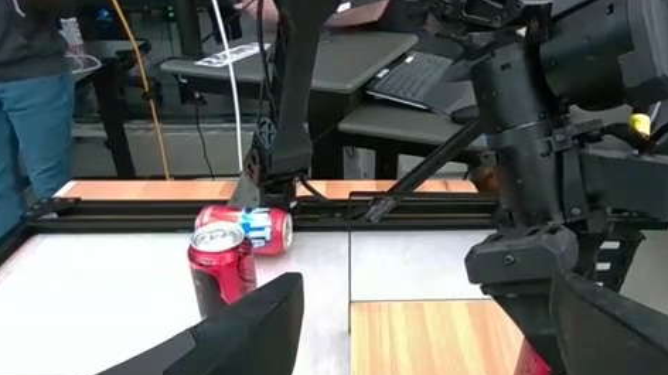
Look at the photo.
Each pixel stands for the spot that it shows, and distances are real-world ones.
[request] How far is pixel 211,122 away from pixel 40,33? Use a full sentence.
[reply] The estimated distance from pixel 40,33 to pixel 211,122 is 1742 millimetres.
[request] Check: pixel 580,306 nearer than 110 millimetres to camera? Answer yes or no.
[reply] yes
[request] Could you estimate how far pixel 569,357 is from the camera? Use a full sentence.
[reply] Pixel 569,357 is at a depth of 90 millimetres.
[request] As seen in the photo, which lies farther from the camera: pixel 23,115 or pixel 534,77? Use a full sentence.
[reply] Ranking pixel 23,115 and pixel 534,77 by depth, the farther comes out as pixel 23,115.
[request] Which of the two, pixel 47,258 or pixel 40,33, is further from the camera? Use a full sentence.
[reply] Out of pixel 47,258 and pixel 40,33, the one further from the camera is pixel 40,33.
